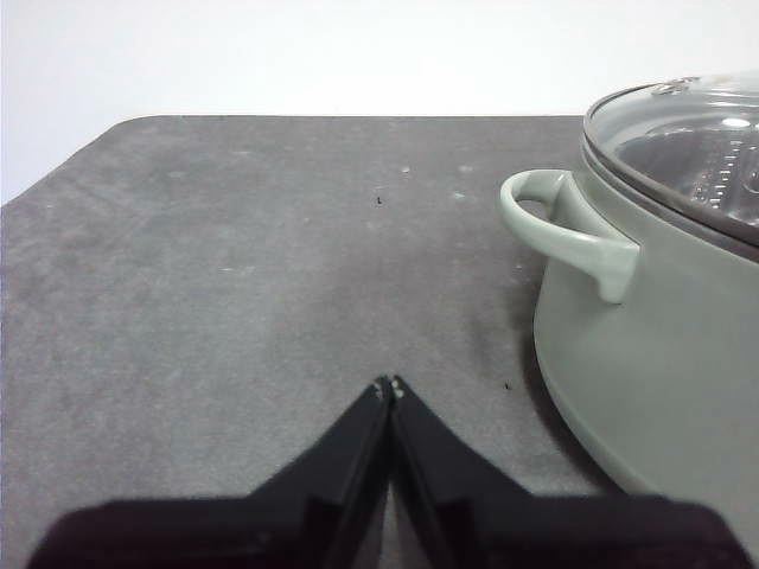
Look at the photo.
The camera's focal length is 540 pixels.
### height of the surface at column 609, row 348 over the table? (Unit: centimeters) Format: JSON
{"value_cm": 7.9}

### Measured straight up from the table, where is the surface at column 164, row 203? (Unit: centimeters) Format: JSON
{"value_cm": 0.0}

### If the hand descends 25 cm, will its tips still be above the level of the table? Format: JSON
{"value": false}

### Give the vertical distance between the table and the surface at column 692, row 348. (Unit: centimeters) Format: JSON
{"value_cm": 9.9}

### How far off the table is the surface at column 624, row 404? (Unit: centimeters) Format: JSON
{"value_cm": 6.1}

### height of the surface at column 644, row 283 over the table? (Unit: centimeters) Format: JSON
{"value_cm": 11.2}

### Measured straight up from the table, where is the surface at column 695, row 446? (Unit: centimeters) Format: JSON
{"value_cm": 6.7}

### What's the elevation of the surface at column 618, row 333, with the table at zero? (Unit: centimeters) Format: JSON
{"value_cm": 8.7}

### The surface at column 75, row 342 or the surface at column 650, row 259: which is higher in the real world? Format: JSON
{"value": "surface at column 650, row 259"}

